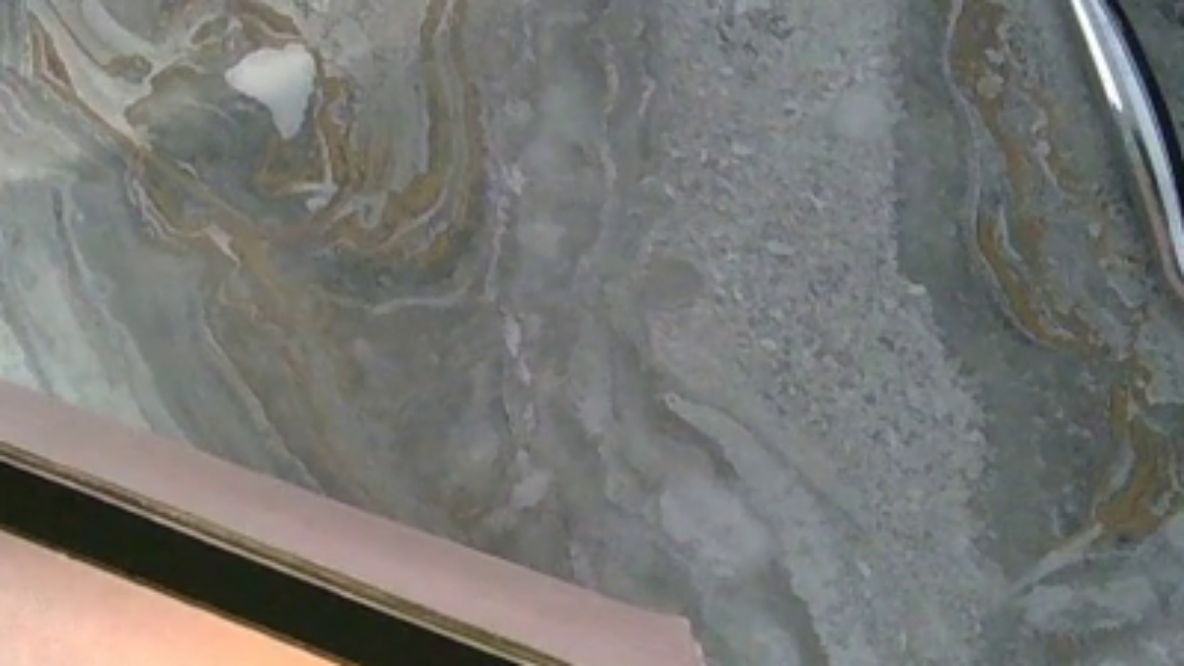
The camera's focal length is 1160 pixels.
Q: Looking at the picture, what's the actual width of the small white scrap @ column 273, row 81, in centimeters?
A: 1.9 cm
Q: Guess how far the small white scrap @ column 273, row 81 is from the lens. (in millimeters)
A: 255 mm
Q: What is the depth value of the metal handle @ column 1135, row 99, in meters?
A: 0.235 m
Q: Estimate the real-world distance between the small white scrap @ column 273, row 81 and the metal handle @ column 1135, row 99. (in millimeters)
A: 182 mm
